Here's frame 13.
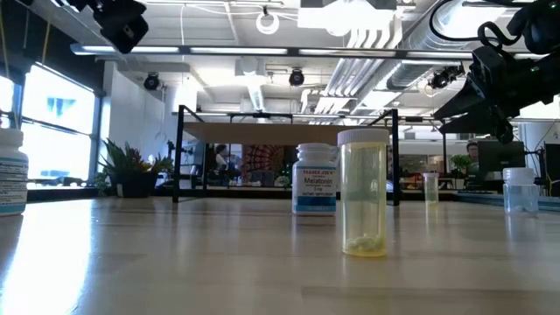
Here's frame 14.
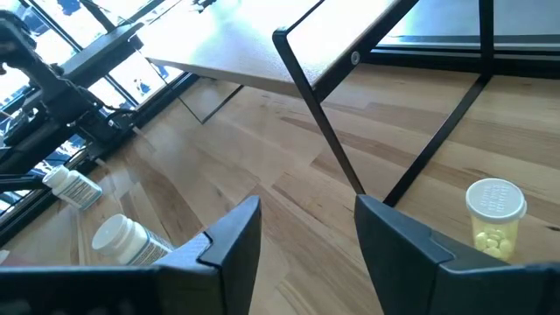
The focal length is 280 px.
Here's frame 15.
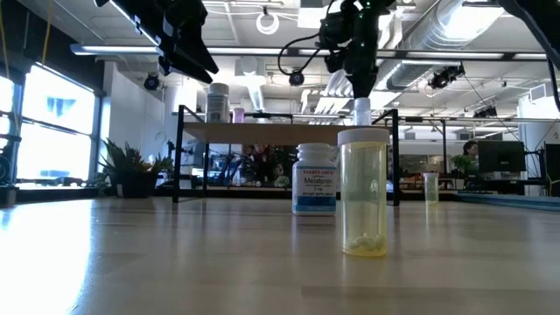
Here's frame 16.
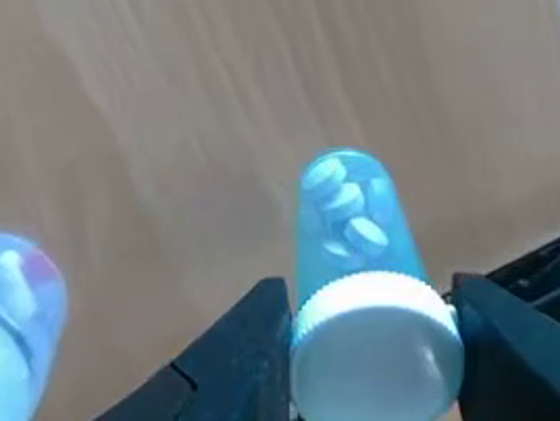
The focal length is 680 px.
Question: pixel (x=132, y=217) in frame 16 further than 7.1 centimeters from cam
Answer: Yes.

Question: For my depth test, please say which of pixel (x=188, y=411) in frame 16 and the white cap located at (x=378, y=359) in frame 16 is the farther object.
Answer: white cap located at (x=378, y=359) in frame 16

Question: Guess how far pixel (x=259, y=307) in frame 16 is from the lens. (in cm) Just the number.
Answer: 9.2

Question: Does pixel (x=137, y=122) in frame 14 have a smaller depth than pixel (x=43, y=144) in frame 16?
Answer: No.

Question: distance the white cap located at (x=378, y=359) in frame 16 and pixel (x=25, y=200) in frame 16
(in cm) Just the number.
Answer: 9.9

